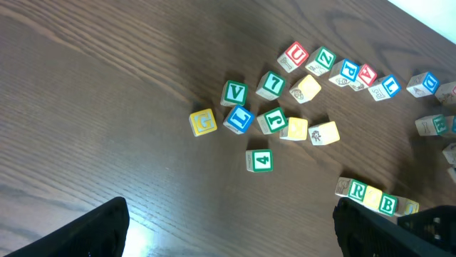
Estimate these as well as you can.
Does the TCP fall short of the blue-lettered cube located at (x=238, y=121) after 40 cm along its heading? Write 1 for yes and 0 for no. 0
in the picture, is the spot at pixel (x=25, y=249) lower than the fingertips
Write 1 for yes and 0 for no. 1.
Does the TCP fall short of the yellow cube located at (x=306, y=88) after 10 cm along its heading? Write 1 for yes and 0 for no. 1
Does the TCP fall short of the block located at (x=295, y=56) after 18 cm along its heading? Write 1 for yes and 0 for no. 1
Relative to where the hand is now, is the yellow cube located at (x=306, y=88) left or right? Going by the photo, right.
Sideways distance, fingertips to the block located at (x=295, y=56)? Roughly 10.0 cm right for the block located at (x=295, y=56).
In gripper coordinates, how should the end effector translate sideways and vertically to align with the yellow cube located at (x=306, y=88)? The in-plane displacement from the gripper axis to the yellow cube located at (x=306, y=88) amounts to 11.7 cm right and 2.8 cm down.
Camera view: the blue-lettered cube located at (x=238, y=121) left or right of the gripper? I'm going with right.
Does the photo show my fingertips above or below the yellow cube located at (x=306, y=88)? In the photo, the fingertips are below the yellow cube located at (x=306, y=88).
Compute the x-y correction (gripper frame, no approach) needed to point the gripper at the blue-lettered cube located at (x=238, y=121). The in-plane displacement from the gripper axis to the blue-lettered cube located at (x=238, y=121) amounts to 1.2 cm right and 6.1 cm down.
